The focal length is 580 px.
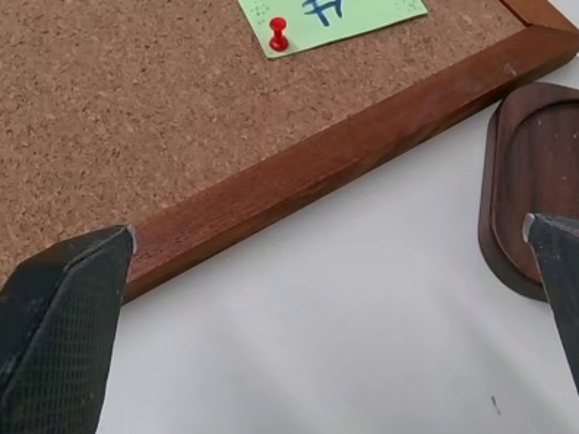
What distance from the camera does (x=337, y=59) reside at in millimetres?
227

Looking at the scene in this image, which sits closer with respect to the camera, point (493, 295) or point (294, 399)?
point (294, 399)

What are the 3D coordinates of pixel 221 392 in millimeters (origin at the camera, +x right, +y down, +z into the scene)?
(-21, 54, 179)

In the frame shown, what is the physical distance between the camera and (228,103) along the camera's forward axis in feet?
0.704

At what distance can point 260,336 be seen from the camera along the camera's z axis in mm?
187

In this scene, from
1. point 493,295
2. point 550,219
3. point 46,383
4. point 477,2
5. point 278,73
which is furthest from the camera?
point 477,2

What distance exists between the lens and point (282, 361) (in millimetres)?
185

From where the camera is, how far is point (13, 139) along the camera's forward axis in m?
0.201

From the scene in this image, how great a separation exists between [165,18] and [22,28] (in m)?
0.057

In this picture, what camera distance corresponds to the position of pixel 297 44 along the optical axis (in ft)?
0.749

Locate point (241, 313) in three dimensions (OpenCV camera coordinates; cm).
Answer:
(-1.5, 3.1, 18.9)

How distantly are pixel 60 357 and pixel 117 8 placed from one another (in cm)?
19.6

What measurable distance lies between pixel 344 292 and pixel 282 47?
10.1 centimetres

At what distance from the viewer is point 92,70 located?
216mm

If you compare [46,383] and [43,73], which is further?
[43,73]

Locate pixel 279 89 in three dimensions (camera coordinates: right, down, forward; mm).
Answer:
(-4, -49, 219)

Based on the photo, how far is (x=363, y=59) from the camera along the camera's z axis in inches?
8.98

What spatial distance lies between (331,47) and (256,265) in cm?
9.5

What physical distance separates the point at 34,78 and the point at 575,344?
0.201 metres

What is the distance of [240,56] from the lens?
22.4cm

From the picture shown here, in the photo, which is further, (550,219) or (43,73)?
(43,73)

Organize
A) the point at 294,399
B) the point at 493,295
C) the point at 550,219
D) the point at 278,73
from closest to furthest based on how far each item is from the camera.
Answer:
the point at 550,219, the point at 294,399, the point at 493,295, the point at 278,73

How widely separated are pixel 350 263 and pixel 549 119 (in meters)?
0.099
